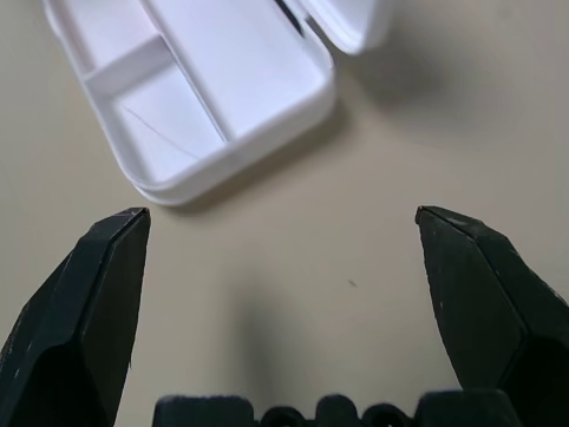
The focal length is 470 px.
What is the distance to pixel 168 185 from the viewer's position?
6.77 inches

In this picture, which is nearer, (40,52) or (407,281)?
(407,281)

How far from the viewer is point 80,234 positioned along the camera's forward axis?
0.580 feet

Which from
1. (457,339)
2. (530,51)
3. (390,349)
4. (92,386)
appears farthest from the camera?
(530,51)

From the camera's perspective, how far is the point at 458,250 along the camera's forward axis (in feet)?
0.334

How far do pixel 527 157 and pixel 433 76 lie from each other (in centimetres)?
4.8

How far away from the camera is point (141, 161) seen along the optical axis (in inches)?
7.18

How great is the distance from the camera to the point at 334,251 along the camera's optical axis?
6.57 inches

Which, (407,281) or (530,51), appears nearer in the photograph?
(407,281)

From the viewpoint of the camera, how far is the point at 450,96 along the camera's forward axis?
18.5 centimetres

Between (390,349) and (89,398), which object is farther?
(390,349)

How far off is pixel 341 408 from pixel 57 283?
0.179 ft

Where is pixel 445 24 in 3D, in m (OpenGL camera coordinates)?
(0.068, 0.080, -0.199)

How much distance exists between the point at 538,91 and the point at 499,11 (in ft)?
0.138

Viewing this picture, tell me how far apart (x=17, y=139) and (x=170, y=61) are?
7.7 centimetres

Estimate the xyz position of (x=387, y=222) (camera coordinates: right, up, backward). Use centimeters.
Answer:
(3.6, -0.3, -16.9)

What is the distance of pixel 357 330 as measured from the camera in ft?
0.515

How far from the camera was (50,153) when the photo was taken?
7.55 inches

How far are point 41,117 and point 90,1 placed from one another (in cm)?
6.5

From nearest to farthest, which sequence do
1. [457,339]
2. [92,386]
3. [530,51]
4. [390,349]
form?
1. [92,386]
2. [457,339]
3. [390,349]
4. [530,51]

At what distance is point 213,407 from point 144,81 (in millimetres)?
166

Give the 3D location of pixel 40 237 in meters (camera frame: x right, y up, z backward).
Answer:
(-0.097, -0.010, -0.178)

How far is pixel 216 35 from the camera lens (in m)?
0.199
